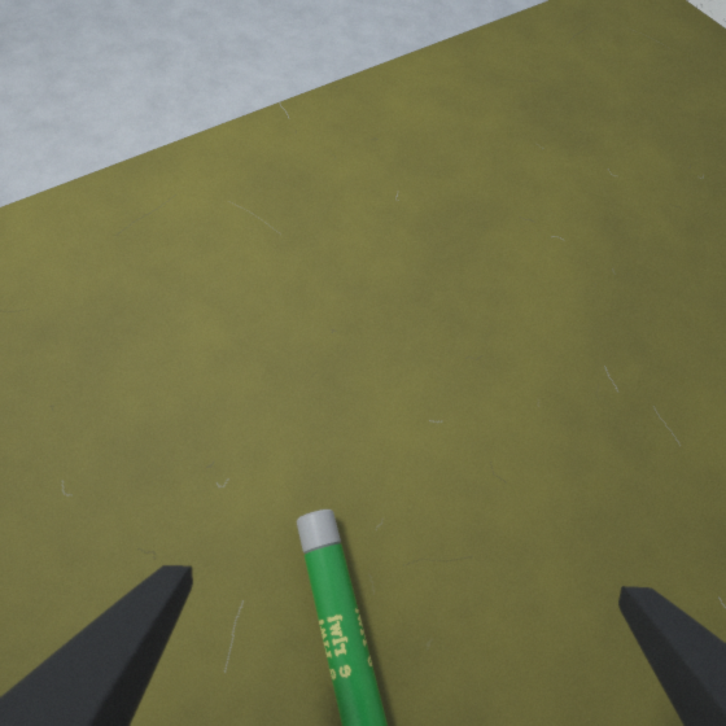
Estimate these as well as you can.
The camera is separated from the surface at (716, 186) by 13.2 inches.
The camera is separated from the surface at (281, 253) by 10.8 inches.
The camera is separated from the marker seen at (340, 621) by 7.4 inches.
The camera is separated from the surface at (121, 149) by 45.4 inches.
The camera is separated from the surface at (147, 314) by 9.8 inches.
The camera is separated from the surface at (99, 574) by 7.8 inches.
